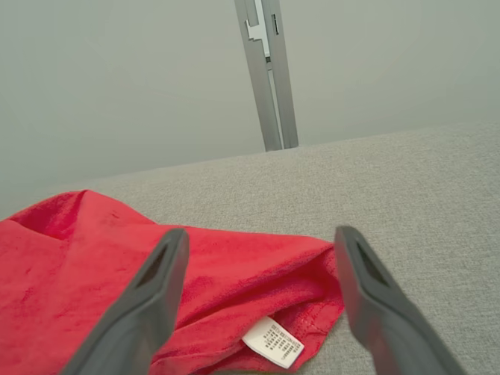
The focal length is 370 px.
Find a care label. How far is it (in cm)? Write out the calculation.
Position in the image: (266, 338)
Opposite edges: (253, 327), (294, 360)
Size in the image = sqrt((294 - 253)^2 + (360 - 327)^2) = 53 px
True size: about 3.0 cm
Distance from the camera = focal length * true size / size in the image = 370 * 3.0 / 53 = 20.9 cm
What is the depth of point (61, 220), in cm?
36.2
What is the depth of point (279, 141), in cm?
80.0
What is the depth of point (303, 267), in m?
0.234
